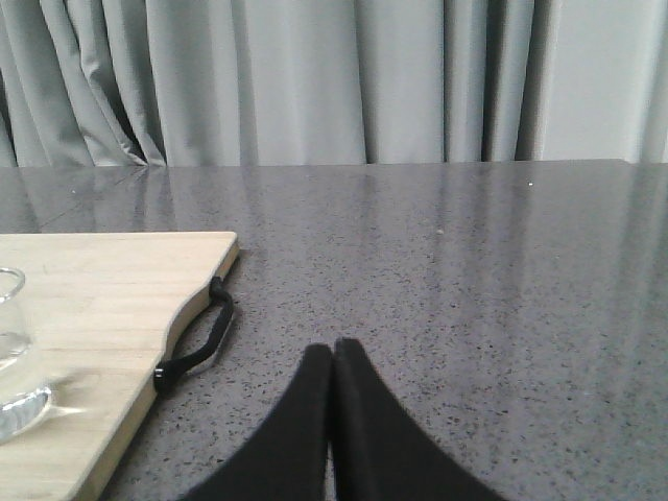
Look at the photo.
Advance the TCP 0.4 m along its approach direction: would it remain short of the black strap handle at x=198, y=344?
Nope.
How far to the left or right of where the gripper is pointing is the black strap handle at x=198, y=344? Give it in metres. Round it.
Looks like 0.08 m to the left.
